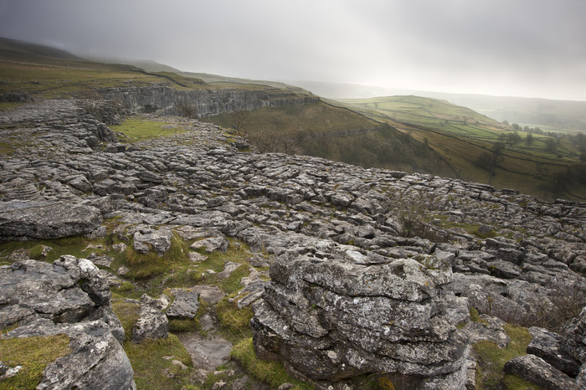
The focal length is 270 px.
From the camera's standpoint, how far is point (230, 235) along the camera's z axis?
901 inches

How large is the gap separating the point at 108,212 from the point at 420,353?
22.9m

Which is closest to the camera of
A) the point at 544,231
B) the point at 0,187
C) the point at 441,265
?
the point at 441,265

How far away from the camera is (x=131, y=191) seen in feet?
93.7

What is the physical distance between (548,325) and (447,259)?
7328mm

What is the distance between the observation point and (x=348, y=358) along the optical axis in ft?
28.3

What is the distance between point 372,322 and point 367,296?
2.51ft

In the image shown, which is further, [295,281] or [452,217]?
[452,217]

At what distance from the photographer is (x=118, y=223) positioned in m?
19.8

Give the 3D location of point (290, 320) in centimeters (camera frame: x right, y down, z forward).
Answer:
(-7, 448, 970)

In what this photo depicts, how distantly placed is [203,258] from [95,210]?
25.2ft

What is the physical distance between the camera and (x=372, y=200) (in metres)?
35.8

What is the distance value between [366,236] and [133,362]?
21007 millimetres

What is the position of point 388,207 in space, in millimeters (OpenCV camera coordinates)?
(12295, 1679, 35250)

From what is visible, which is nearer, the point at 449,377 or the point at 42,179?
the point at 449,377

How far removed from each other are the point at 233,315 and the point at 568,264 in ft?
104

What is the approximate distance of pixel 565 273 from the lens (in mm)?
23141

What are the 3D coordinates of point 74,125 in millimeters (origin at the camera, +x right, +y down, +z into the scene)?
(-37601, -12053, 46969)

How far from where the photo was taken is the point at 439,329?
8.42 m

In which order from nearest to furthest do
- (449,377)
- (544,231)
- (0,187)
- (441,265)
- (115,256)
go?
(449,377), (441,265), (115,256), (0,187), (544,231)

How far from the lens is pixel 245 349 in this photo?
35.3ft

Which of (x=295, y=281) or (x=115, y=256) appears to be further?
(x=115, y=256)

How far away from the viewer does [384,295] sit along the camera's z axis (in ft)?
28.1
